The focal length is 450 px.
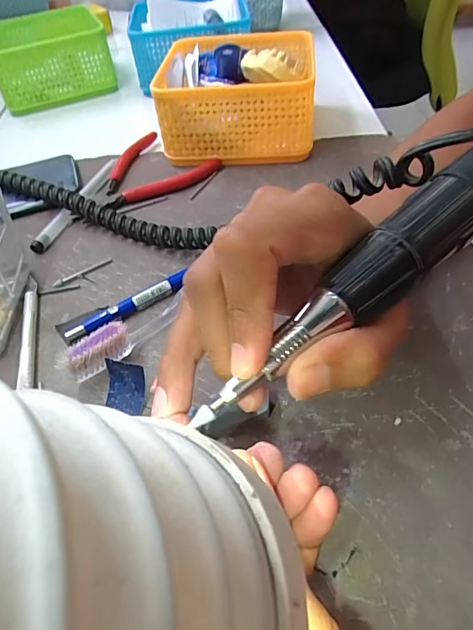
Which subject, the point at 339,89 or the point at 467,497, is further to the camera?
the point at 339,89

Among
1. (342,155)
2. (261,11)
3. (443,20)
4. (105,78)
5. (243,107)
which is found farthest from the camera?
(443,20)

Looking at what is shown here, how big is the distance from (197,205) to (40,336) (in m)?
0.154

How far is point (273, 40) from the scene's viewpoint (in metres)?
0.430

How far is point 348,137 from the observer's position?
0.408 m

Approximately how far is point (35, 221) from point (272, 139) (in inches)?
7.92

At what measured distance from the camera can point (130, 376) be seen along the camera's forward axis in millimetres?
233

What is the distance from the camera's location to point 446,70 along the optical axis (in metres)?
1.241

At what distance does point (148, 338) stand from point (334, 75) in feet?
2.250

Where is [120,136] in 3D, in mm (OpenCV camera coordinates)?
(-138, -213, 542)

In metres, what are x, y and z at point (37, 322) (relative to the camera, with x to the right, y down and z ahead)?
(-0.121, 0.005, 0.276)

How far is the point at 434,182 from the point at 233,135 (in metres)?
0.228

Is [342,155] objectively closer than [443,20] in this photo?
Yes

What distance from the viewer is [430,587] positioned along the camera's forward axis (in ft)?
0.553

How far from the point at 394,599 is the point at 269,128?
1.066 ft

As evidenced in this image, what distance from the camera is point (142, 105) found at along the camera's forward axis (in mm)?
516

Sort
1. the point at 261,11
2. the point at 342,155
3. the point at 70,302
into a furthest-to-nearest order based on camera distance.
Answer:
the point at 261,11, the point at 342,155, the point at 70,302

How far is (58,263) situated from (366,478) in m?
0.243

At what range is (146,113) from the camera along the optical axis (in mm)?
523

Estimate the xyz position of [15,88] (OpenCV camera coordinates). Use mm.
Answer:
(-237, -243, 485)

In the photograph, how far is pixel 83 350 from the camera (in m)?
0.231

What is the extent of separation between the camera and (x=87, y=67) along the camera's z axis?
0.500 meters

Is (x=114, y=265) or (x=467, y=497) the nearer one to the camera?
(x=467, y=497)
